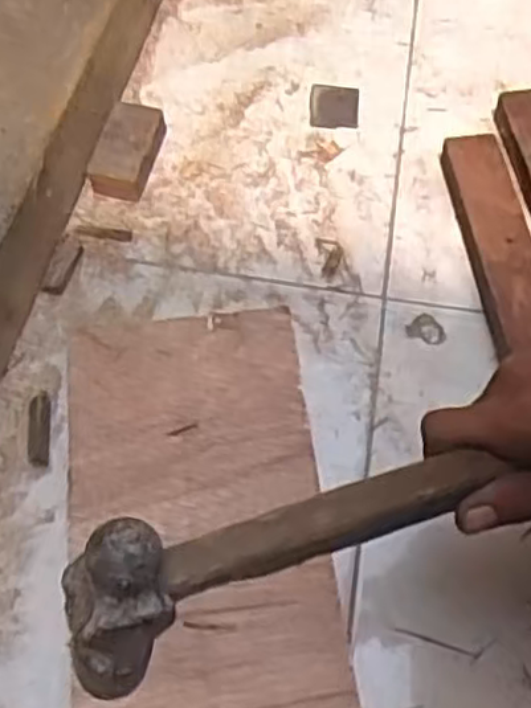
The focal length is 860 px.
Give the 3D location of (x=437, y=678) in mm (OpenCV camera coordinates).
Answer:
(101, 189, 536)

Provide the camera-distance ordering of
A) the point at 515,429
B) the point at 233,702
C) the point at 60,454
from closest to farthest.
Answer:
the point at 515,429, the point at 233,702, the point at 60,454

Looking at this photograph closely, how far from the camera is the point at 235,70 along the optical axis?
0.74 metres

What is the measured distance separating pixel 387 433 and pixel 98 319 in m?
0.22

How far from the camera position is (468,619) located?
548 mm

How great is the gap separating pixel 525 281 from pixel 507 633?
0.23 m

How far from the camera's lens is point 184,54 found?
2.484 feet

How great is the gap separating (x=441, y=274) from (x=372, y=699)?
0.978 feet

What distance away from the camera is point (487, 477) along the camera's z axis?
0.39 m

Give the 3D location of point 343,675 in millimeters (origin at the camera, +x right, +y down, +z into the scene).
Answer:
(45, 185, 527)

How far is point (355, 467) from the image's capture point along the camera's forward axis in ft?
1.93

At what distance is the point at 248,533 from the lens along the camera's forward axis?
34.6 centimetres

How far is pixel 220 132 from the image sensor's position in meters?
0.71

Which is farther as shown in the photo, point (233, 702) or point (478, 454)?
point (233, 702)

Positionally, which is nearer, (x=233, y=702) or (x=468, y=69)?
(x=233, y=702)

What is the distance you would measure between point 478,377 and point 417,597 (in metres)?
0.16

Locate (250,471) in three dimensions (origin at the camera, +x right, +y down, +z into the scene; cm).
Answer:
(-1.0, 7.6, 57.4)

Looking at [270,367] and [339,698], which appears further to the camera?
[270,367]

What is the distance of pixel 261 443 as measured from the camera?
583 mm

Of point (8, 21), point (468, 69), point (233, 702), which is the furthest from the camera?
point (468, 69)

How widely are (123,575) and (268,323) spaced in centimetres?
33.8

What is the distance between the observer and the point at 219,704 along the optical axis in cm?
51.6

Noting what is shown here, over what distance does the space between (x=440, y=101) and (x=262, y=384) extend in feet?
1.01
